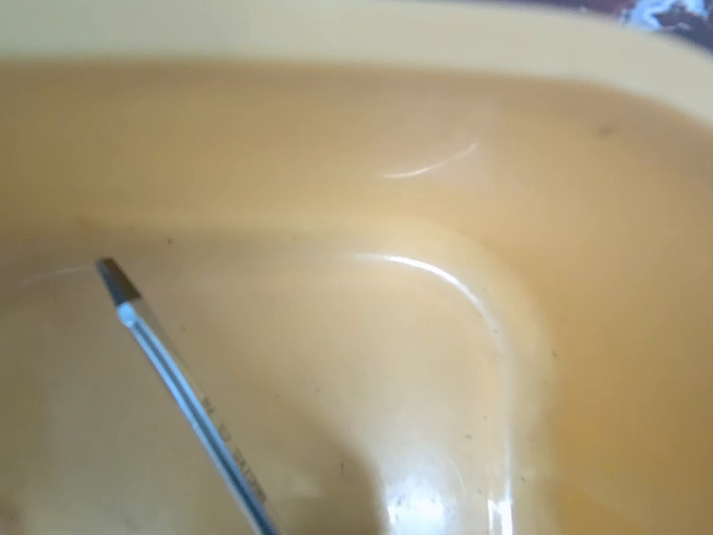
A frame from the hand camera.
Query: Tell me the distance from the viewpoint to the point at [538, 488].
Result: Roughly 105 mm.
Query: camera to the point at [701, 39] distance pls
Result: Roughly 121 mm.
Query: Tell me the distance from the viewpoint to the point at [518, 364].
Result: Roughly 105 mm.
